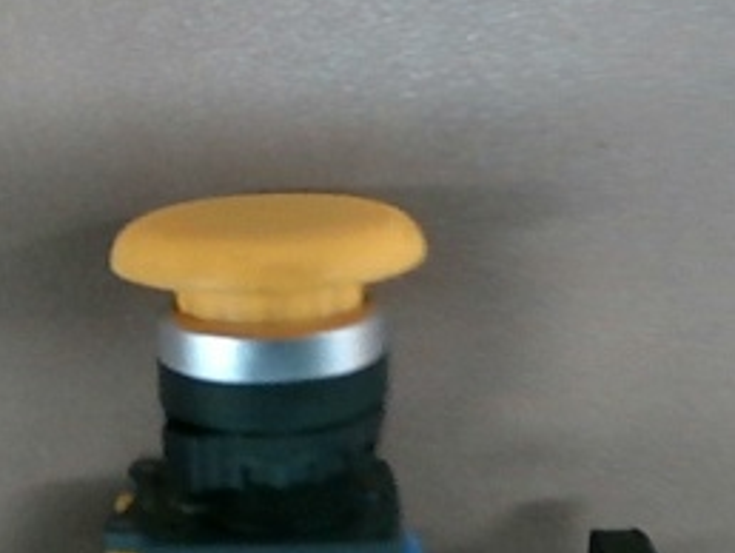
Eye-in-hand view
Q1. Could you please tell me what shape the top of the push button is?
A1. Rounded, like a mushroom cap

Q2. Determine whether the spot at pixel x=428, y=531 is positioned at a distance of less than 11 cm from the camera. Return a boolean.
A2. false

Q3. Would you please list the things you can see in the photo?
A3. A push button on a dark base, a grey surface, and part of a small black object at the bottom edge.

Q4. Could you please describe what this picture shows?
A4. A slightly blurry close-up shows a yellow mushroom-head push button with a silver ring and a black base against a plain grey surface.

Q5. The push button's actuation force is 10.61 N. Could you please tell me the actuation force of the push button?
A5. 10.61 N

